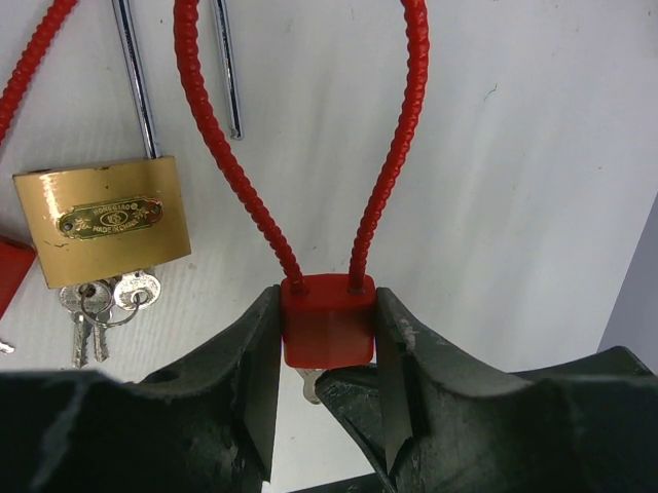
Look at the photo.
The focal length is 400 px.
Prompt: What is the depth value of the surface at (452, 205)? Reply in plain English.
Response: It's about 292 millimetres away.

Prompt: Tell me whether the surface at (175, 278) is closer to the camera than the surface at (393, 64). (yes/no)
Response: Yes.

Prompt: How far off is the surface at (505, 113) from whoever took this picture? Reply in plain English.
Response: The camera is 298 millimetres from the surface at (505, 113).

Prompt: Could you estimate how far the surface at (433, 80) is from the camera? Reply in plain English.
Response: Close to 252 millimetres.

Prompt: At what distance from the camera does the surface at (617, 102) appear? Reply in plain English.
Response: 386 millimetres.

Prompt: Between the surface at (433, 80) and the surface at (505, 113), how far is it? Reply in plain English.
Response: Estimated: 80 millimetres.

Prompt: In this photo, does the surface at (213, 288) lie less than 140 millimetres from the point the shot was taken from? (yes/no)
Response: No.

